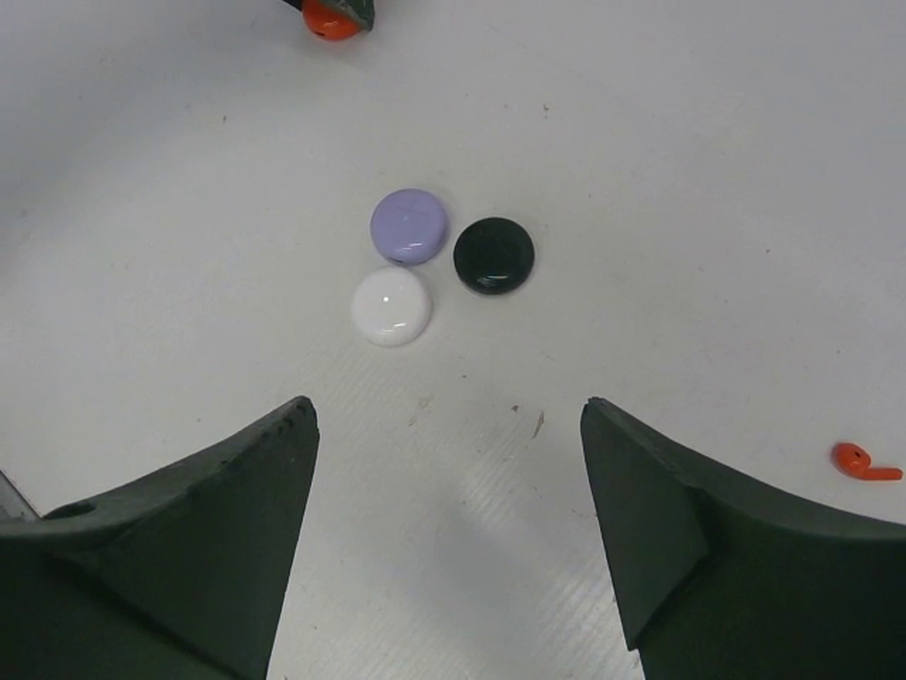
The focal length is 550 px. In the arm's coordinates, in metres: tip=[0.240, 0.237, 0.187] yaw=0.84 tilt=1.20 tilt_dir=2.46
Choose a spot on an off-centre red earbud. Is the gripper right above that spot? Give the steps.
Off-centre red earbud: pixel (854, 461)
Going straight down, the gripper lands at: (490, 470)
Error right in the picture ≈ 0.190 m
Error up in the picture ≈ 0.001 m
Picture right, in the arm's axes = (cos(yaw), sin(yaw)) = (cos(0.84), sin(0.84)) = (0.667, 0.745)
Picture up, in the arm's axes = (-sin(yaw), cos(yaw)) = (-0.745, 0.667)
Move = error right · picture right + error up · picture up = 0.190 · (0.667, 0.745) + 0.001 · (-0.745, 0.667) = (0.126, 0.142) m
Target = tip + move = (0.240, 0.237) + (0.126, 0.142) = (0.366, 0.379) m
Length of the move = √(0.126² + 0.142²) = 0.190 m
Lined up (within 0.02 m)? 0.190 ≥ 0.02, so no
